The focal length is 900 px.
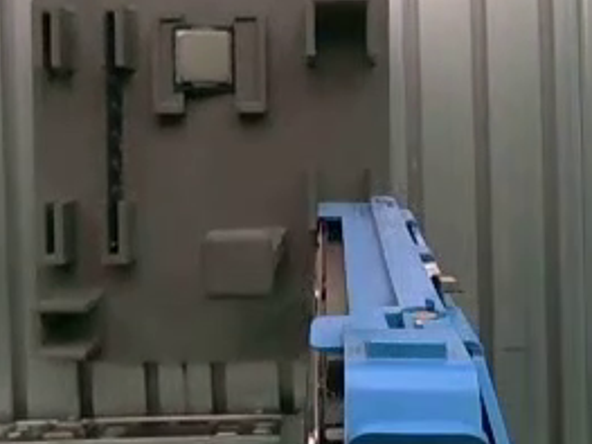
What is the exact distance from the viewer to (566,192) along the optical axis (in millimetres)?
522

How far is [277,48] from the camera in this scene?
0.52 m

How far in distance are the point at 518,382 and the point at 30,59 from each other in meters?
0.35

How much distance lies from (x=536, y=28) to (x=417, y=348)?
0.44 meters

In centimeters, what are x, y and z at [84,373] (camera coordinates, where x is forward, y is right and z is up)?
(54.1, -12.6, -9.0)

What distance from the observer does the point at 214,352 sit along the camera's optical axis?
53.1cm

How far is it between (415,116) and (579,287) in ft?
0.46

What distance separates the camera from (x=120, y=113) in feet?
1.71

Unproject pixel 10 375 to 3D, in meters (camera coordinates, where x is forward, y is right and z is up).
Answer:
(0.542, -0.170, -0.091)

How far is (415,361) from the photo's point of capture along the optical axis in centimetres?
11.8

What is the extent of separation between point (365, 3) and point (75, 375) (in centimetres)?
27.6

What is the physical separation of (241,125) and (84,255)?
11.9 centimetres

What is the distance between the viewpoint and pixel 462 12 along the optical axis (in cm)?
52.0

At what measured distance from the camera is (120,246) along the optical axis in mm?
508

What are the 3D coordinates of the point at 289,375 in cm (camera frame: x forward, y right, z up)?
(53.4, -0.4, -9.0)

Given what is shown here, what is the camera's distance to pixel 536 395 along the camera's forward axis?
1.734ft

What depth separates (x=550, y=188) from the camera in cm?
52.4

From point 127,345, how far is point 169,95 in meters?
0.15
